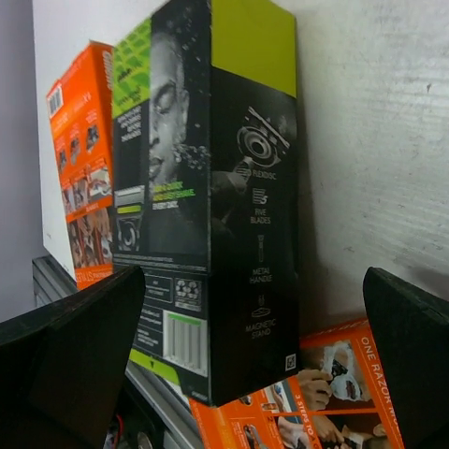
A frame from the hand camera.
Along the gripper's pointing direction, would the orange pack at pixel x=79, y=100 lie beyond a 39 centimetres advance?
No.
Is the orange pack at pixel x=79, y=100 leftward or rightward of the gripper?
Left.
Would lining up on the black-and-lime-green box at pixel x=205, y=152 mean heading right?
No.
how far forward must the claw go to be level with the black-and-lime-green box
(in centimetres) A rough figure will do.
Roughly 4 centimetres.
